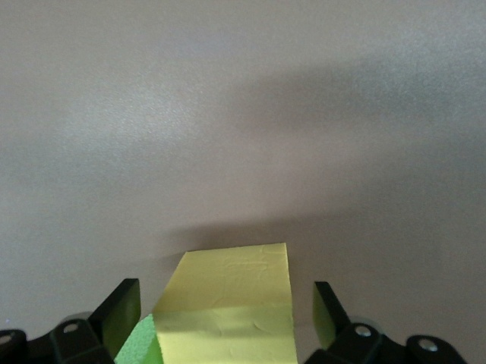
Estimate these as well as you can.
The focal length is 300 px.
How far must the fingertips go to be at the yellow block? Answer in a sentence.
The gap from the gripper tips to the yellow block is around 3.7 cm.
